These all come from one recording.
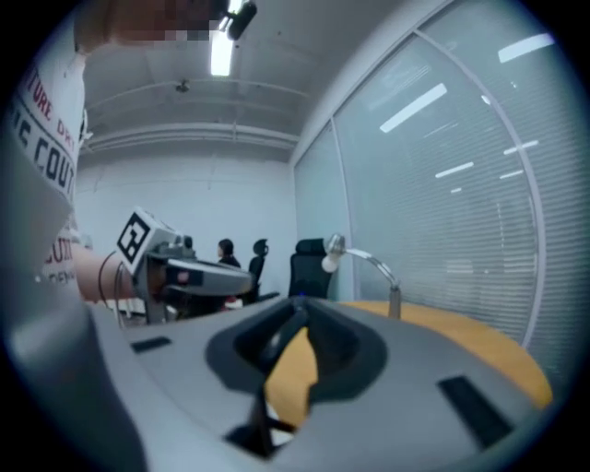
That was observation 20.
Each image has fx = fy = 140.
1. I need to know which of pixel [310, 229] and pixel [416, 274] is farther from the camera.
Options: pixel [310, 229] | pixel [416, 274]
pixel [310, 229]
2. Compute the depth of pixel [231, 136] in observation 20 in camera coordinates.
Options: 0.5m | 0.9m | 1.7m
1.7m
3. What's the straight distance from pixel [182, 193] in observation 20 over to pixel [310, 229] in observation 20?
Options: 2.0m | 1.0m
2.0m
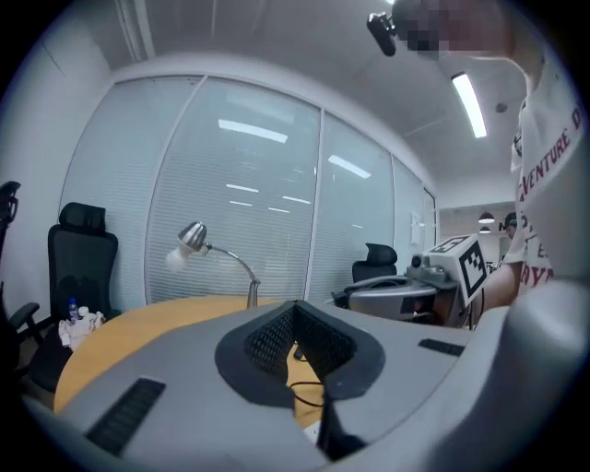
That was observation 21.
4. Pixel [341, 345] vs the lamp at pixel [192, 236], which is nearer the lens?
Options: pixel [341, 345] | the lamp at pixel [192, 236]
pixel [341, 345]
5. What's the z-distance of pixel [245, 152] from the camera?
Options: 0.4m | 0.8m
0.8m
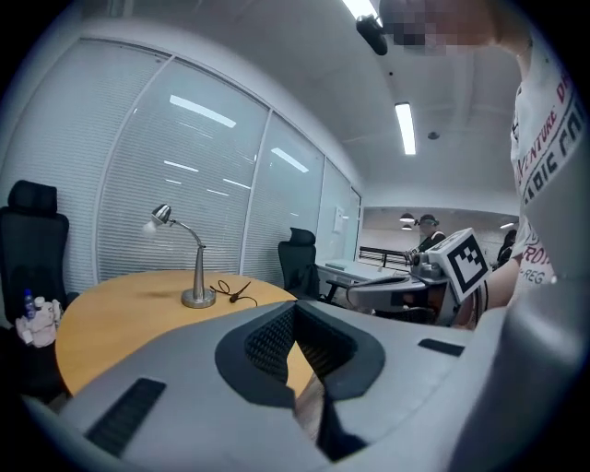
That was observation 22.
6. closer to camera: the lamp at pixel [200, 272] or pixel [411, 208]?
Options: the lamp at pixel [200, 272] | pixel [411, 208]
the lamp at pixel [200, 272]
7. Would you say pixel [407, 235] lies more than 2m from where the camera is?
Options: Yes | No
Yes
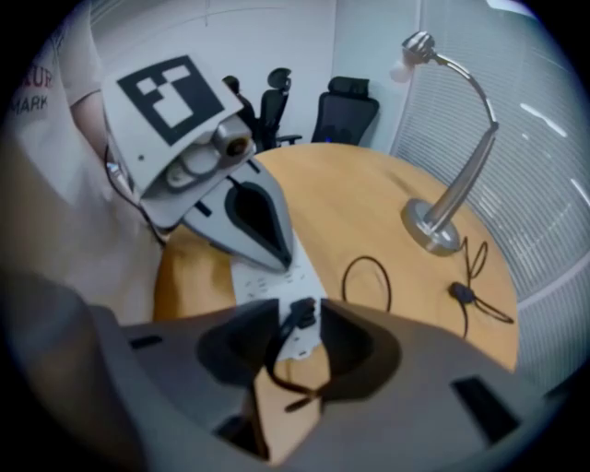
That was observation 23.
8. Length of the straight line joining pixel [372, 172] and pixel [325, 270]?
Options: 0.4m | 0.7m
0.4m
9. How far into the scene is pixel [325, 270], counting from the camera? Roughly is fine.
0.2m.
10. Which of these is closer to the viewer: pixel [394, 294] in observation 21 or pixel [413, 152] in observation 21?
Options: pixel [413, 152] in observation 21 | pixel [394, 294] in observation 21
pixel [394, 294] in observation 21
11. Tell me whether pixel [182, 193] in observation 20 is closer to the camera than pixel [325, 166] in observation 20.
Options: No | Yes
No
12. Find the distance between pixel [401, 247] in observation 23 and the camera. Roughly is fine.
0.2m.
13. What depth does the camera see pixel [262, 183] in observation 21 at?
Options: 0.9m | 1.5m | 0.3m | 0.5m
0.9m
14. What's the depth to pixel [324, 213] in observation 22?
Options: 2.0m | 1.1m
2.0m
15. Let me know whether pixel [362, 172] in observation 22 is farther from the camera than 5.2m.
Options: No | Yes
No
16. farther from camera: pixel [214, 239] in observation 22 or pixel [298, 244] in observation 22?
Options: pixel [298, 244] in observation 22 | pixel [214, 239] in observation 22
pixel [298, 244] in observation 22
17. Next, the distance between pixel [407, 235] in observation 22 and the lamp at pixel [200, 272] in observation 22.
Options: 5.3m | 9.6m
5.3m
